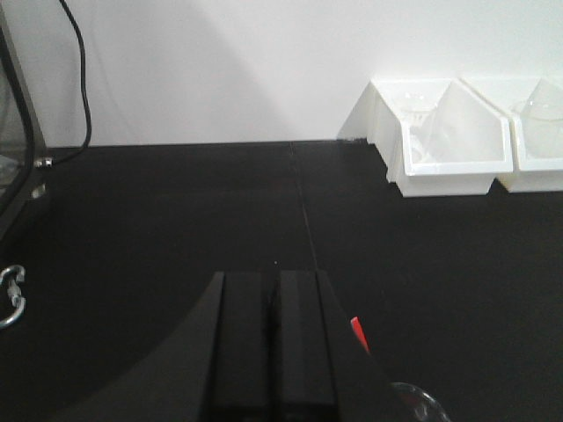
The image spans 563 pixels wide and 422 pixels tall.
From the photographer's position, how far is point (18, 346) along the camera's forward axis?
0.437 metres

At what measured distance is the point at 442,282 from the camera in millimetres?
509

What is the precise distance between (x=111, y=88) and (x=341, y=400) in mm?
769

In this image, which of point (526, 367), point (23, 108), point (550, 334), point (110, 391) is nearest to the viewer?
point (110, 391)

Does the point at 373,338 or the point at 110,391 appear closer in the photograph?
the point at 110,391

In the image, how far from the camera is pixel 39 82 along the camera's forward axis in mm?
736

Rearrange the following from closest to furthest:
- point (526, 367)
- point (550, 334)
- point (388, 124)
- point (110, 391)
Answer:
point (110, 391)
point (526, 367)
point (550, 334)
point (388, 124)

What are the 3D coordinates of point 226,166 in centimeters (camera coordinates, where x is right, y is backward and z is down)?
(-7.6, -74.2, -4.3)

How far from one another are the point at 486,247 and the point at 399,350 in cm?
21.3

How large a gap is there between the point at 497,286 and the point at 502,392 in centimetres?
14.1

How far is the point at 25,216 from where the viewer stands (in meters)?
0.623

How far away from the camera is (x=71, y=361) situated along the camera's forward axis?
422 mm

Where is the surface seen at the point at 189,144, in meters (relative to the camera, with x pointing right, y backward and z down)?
(-0.152, -0.809, -0.088)

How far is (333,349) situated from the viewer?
81mm

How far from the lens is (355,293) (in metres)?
0.497

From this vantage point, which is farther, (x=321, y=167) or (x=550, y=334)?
(x=321, y=167)

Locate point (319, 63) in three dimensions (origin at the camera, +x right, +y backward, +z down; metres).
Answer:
(0.084, -0.748, -0.221)

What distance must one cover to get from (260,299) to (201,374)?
0.029 m

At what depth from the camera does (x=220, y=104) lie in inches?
30.63

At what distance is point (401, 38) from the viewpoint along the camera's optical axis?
0.732 meters

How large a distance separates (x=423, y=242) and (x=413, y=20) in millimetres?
380

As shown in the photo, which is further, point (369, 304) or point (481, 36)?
point (481, 36)
